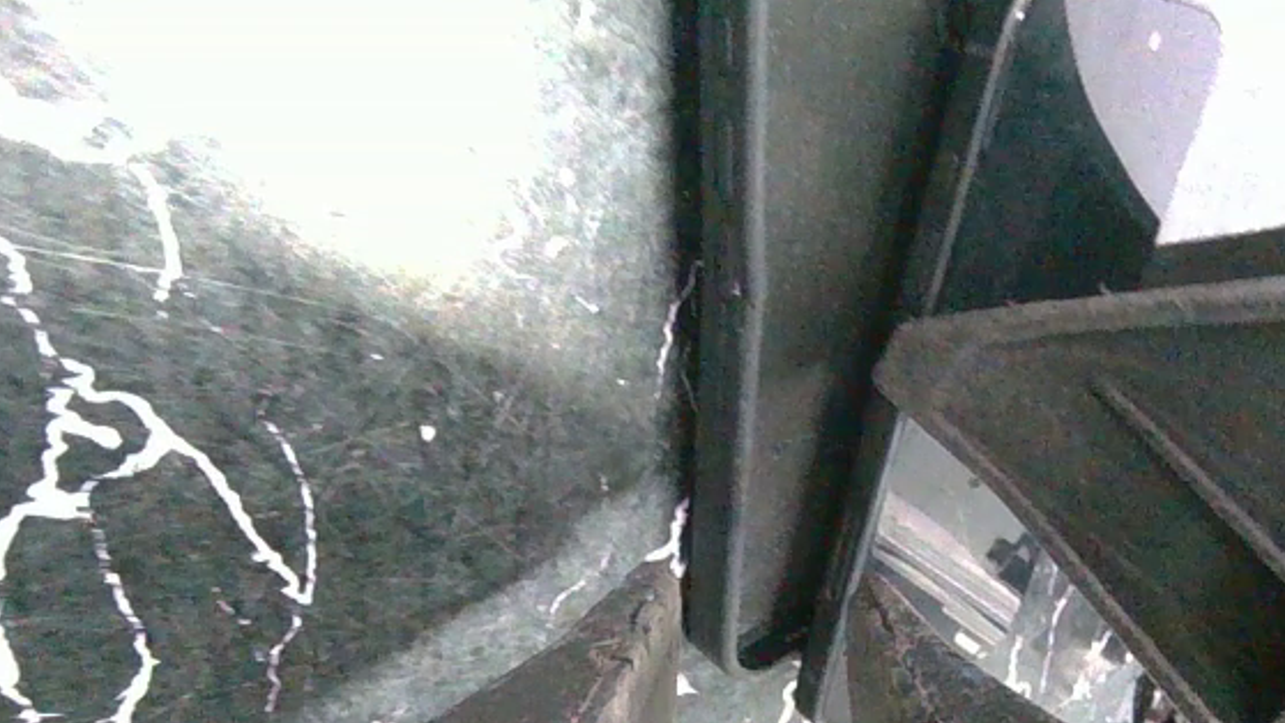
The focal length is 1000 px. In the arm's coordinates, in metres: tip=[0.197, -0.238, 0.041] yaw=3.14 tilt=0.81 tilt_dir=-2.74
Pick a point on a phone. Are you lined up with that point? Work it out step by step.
Phone: at (1088, 72)
Where the gripper would land if lowered straight down: (650, 511)
Offset right in the image ~ 0.077 m
Offset up in the image ~ 0.061 m
Image right, in the arm's axes = (cos(yaw), sin(yaw)) = (cos(3.14), sin(3.14)) = (-1.000, 0.002)
Image up, in the arm's axes = (-sin(yaw), cos(yaw)) = (-0.002, -1.000)
Move = offset right * image right + offset up * image up = 0.077 * (-1.000, 0.002) + 0.061 * (-0.002, -1.000) = (-0.077, -0.061) m
Target = tip + move = (0.197, -0.238) + (-0.077, -0.061) = (0.120, -0.299) m
Length of the move = sqrt((-0.077)**2 + (-0.061)**2) = 0.098 m
Lined up (within 0.02 m)? 0.098 >= 0.02, so no
